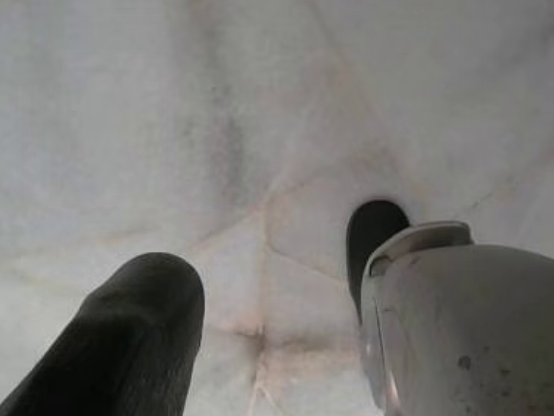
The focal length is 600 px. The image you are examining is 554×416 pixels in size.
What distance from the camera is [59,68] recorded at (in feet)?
2.048

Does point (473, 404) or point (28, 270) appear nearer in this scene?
point (473, 404)

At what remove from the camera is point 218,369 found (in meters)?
0.611

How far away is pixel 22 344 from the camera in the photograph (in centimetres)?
64.3

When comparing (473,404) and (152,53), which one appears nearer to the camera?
(473,404)

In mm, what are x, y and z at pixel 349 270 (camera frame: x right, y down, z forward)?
(72, 62, 574)

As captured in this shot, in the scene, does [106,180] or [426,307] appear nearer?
[426,307]

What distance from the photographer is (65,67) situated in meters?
0.623

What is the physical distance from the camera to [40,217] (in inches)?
24.93

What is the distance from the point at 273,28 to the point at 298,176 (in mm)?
145

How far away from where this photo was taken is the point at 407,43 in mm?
572

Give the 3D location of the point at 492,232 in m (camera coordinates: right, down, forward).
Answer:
(0.215, 0.023, 0.565)

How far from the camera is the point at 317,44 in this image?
0.584 m

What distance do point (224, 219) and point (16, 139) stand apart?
225 millimetres

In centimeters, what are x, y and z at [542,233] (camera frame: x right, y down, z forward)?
(26.5, 2.5, 55.8)

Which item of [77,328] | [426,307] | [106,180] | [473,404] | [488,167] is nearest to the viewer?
[77,328]

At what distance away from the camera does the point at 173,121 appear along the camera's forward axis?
0.607 m

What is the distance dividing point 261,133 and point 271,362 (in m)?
0.232

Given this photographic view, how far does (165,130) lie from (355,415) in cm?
34.7

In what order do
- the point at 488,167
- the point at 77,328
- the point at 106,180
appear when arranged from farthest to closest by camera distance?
the point at 106,180 > the point at 488,167 > the point at 77,328

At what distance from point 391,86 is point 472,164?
111mm

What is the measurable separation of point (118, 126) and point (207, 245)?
0.147 metres

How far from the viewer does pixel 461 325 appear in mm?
140
